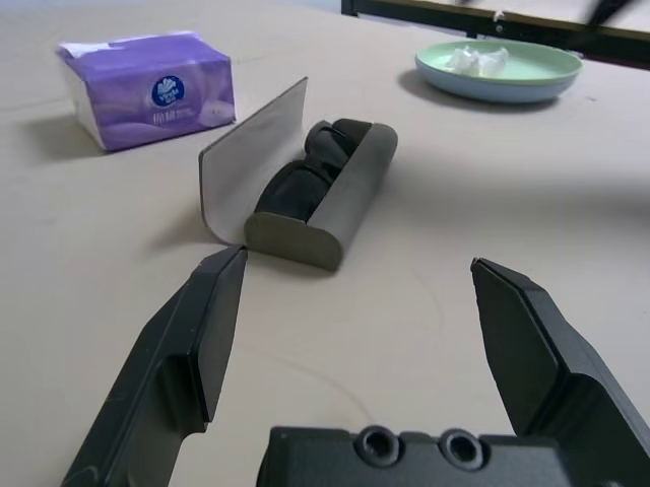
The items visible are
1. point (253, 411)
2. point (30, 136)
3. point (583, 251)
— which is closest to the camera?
point (253, 411)

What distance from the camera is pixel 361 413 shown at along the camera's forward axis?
0.540 ft

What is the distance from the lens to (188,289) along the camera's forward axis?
0.097 meters

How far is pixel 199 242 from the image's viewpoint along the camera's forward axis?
244 millimetres

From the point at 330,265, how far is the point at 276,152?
0.128 m

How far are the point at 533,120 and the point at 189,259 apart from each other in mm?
383

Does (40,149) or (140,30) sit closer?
(40,149)

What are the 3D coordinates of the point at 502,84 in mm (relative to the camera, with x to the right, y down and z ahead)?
(189, -171, 423)

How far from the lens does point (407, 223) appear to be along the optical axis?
0.880 feet

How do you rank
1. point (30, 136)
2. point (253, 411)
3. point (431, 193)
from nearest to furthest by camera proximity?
point (253, 411), point (431, 193), point (30, 136)

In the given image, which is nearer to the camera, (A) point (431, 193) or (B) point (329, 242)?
(B) point (329, 242)

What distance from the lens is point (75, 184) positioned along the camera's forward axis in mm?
290

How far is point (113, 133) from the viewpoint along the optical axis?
0.315 metres

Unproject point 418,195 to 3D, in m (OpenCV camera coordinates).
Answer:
(0.070, -0.037, 0.297)

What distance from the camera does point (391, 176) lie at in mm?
318

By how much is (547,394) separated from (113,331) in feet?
0.602

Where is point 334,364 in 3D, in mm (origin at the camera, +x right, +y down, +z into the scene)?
(4, 54, 182)

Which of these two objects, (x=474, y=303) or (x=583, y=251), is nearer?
(x=474, y=303)

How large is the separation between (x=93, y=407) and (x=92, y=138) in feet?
0.878

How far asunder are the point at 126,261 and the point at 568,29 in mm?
1097

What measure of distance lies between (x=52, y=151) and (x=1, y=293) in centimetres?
16.8

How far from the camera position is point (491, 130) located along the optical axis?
0.397 meters

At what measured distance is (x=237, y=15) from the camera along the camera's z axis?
31.20 inches
